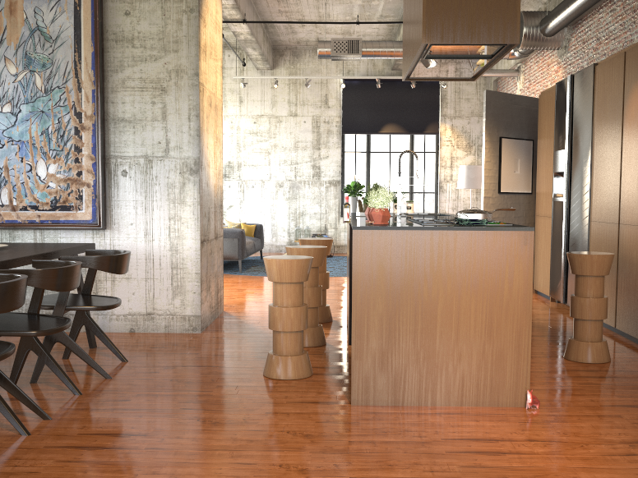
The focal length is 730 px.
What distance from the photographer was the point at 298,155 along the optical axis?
61.5 ft

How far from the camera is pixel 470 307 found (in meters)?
5.03

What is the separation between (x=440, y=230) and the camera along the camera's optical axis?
4997 millimetres

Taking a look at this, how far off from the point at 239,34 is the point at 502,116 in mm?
5763

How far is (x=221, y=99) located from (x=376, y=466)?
6.07 meters

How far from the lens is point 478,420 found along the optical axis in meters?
4.76

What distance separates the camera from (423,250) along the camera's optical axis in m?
5.01

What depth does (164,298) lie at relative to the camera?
305 inches

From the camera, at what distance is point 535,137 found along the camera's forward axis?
12180 mm

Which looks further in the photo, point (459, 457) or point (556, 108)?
point (556, 108)

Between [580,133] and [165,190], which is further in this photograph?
[580,133]

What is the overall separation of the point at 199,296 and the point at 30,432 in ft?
11.0

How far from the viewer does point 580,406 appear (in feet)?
16.7

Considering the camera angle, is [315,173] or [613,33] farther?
[315,173]

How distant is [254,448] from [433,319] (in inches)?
61.9

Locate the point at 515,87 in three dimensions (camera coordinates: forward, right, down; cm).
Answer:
(1618, 437, -336)

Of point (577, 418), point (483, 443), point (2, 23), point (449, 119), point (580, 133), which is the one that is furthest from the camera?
point (449, 119)

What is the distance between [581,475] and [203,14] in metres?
6.03

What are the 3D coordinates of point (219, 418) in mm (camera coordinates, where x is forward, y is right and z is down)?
(4781, -657, 1182)

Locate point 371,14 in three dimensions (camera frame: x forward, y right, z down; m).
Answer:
(15.29, 1.09, -4.69)

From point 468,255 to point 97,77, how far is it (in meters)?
4.50

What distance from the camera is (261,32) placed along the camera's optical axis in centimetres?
1599

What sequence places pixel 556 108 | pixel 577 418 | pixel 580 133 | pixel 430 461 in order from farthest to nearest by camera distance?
pixel 556 108 → pixel 580 133 → pixel 577 418 → pixel 430 461
